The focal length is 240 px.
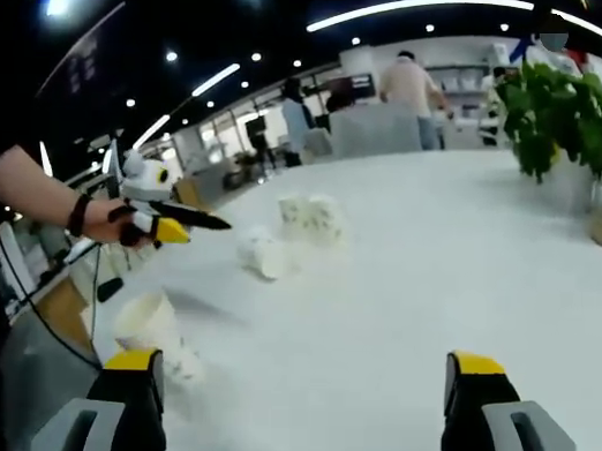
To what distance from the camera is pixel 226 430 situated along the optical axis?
0.149 metres

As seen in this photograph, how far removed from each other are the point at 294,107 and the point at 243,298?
9.051 ft

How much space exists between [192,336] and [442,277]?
33.4cm

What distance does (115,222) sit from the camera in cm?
29.2

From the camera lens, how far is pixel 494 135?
1726mm

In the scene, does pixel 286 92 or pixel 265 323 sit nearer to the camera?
pixel 265 323

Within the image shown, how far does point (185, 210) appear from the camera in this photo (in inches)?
13.95

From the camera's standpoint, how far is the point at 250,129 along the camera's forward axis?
15.458 ft

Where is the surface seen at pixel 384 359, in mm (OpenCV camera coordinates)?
(76, 118, 187)

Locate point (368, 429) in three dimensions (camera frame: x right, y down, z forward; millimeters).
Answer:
(51, 149, 129)

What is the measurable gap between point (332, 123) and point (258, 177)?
413.1 centimetres

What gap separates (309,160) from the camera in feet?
8.495

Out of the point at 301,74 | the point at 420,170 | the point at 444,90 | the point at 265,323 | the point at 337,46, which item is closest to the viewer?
the point at 265,323

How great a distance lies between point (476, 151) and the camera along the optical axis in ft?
2.653

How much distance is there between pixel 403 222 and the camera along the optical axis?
1.375 ft

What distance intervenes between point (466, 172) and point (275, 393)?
726 millimetres

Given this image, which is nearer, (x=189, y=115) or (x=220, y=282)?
(x=220, y=282)

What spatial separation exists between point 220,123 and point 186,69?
1790mm

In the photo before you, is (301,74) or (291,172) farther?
(301,74)

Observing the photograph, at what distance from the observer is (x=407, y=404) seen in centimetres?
13.9

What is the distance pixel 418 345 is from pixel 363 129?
1087 mm

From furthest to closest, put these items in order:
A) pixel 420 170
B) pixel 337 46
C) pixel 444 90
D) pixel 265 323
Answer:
pixel 337 46, pixel 444 90, pixel 420 170, pixel 265 323

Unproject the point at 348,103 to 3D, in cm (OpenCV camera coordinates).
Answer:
(55.8, -145.7, 261.2)
